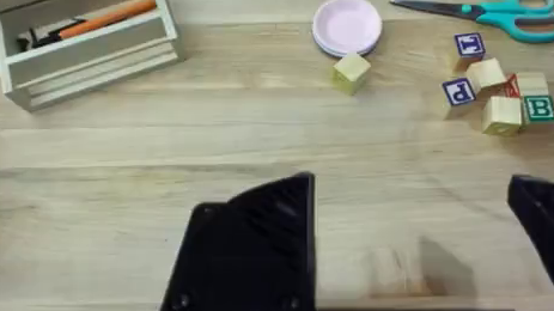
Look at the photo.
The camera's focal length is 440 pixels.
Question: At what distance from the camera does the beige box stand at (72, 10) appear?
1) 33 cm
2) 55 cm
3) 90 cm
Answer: 2

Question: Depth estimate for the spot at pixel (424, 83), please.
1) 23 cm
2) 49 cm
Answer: 2

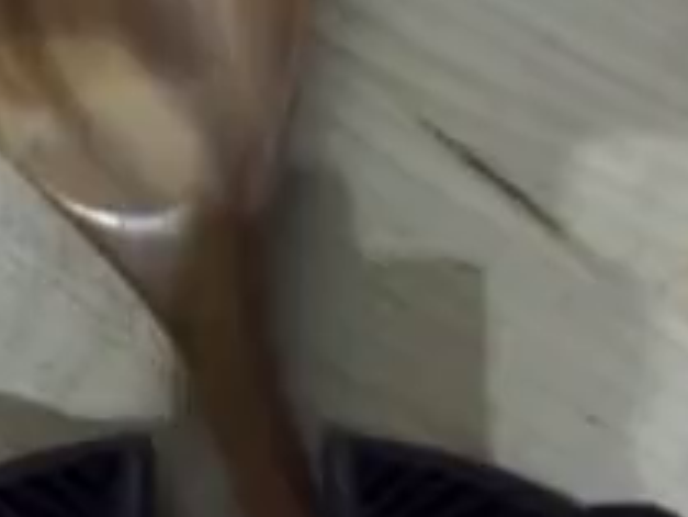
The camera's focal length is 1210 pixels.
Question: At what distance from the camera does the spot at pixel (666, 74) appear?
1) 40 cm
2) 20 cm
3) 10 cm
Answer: 2

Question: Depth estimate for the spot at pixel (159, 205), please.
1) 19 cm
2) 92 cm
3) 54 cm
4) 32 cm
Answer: 1

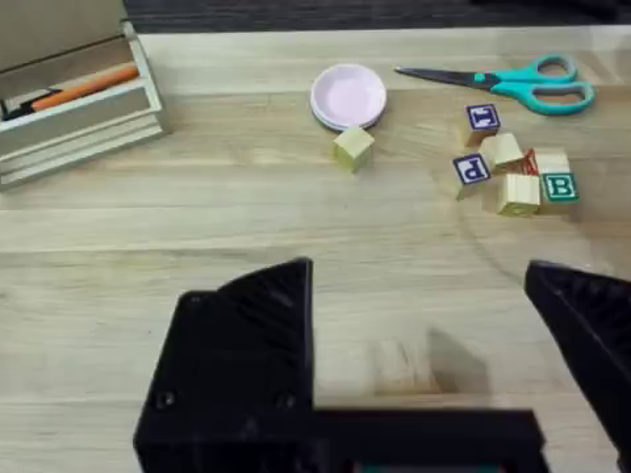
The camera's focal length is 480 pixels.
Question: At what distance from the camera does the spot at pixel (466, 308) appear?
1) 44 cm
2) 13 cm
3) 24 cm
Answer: 1

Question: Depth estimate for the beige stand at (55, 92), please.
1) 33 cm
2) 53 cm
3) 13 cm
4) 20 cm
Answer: 2

